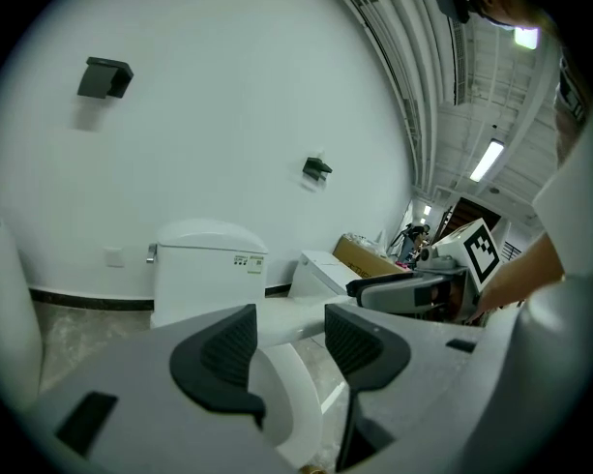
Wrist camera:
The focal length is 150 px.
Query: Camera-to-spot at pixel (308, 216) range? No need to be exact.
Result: Approx. 112 centimeters
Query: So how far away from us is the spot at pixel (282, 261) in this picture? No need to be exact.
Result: Approx. 117 centimeters
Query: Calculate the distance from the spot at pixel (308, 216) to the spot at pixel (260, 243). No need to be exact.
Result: Approx. 66 centimeters
